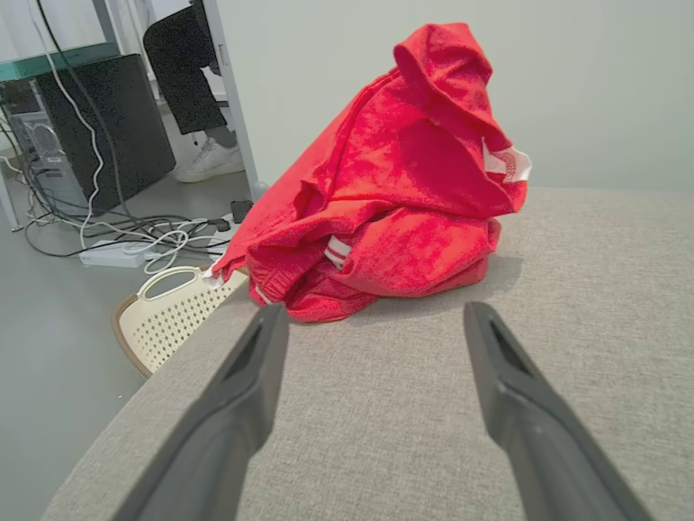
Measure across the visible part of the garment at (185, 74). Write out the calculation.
True span ≈ 36.3 cm
Edge pixels: (170, 15), (200, 131)
Span in pixels = √((200 − 170)² + (131 − 15)²) = 120 px
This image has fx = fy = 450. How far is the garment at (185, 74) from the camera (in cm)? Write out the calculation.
Distance = focal length × true span ÷ span in pixels = 450 × 36.3 ÷ 120 = 136.1 cm
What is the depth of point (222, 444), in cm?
7.3
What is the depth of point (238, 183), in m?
1.593
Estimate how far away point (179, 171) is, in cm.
167.6
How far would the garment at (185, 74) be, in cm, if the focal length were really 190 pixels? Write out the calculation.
Distance = focal length × true span ÷ span in pixels = 190 × 36.3 ÷ 120 = 57.5 cm
